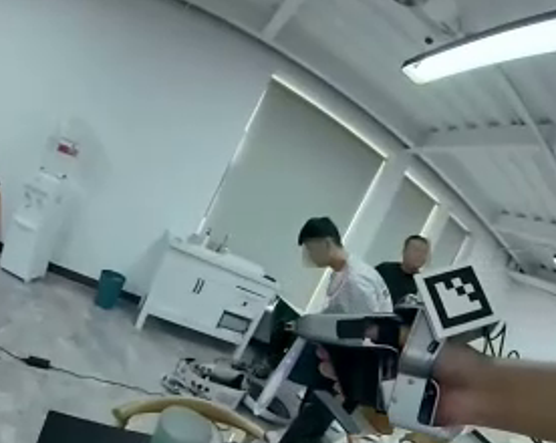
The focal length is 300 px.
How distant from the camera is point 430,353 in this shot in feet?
0.741

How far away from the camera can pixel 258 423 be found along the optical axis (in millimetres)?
1655

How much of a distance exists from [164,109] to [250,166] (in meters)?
0.910

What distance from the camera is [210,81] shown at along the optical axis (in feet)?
8.668

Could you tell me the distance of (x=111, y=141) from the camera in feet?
7.732

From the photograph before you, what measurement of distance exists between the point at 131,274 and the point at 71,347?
42.19 inches

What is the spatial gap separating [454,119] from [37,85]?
3.573m

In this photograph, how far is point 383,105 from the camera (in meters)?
2.977

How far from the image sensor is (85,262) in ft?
7.612

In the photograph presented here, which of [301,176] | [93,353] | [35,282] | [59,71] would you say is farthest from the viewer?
[301,176]

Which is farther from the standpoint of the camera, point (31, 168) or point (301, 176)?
point (301, 176)

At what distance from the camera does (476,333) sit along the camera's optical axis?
23.5cm

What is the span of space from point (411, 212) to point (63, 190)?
11.940 feet

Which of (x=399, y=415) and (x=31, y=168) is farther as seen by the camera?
(x=31, y=168)

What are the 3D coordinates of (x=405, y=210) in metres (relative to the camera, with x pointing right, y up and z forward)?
(1.529, 0.170, 3.660)

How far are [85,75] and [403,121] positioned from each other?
292.2cm

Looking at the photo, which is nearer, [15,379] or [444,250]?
[15,379]

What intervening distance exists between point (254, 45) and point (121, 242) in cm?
215.5

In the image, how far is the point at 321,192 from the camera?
3.195 m

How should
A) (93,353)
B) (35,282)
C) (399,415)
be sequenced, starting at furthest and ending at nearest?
(35,282)
(93,353)
(399,415)

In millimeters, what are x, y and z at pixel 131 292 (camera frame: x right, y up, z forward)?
(-1315, -607, 2487)

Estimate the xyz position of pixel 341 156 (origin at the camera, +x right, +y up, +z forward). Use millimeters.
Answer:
(654, 684, 3243)

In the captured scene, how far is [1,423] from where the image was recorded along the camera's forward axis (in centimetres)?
71.8
